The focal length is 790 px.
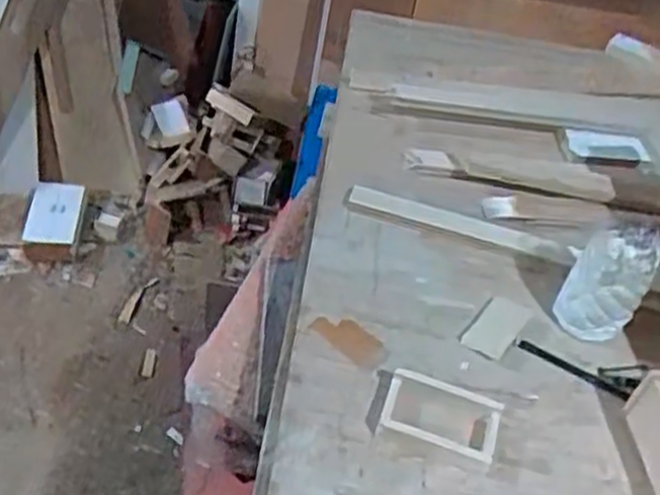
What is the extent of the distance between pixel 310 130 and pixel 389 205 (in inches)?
39.17

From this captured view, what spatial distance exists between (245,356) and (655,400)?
374 millimetres

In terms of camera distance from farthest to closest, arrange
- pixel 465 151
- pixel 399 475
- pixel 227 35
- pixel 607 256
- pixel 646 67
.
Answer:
pixel 227 35 → pixel 646 67 → pixel 465 151 → pixel 607 256 → pixel 399 475

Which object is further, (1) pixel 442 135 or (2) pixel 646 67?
(2) pixel 646 67

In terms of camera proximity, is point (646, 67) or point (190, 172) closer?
point (646, 67)

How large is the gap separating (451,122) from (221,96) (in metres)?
0.924

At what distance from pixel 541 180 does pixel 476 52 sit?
26.9 centimetres

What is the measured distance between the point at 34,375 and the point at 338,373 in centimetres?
103.8

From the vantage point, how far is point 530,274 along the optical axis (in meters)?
0.787

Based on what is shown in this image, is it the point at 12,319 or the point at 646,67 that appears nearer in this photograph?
the point at 646,67

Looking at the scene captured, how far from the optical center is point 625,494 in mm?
632

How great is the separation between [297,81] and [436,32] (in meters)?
0.784

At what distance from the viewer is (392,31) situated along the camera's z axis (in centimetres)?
112.1

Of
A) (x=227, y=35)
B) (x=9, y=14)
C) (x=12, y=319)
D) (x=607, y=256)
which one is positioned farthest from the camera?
(x=227, y=35)

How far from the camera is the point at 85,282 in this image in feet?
5.502

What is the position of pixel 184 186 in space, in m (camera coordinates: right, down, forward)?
(-0.349, -0.146, 1.869)

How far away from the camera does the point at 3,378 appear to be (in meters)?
1.484

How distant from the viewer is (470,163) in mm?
881

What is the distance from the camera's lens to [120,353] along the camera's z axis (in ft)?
5.166

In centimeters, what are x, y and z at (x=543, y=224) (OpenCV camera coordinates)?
(22.2, -2.4, 83.6)

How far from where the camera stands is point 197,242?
71.09 inches

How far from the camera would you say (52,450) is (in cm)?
138.9

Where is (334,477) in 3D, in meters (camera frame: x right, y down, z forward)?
(0.003, 0.177, 0.608)
